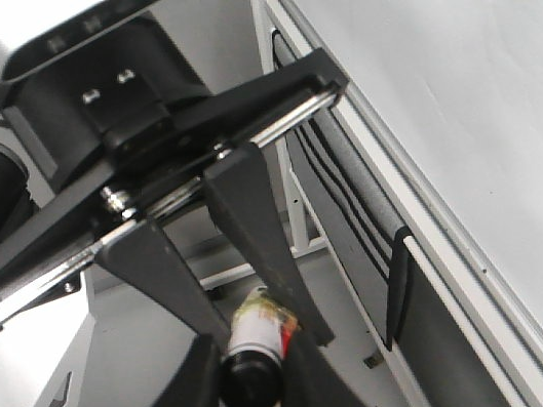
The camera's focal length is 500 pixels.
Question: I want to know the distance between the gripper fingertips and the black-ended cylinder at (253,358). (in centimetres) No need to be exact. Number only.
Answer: 2

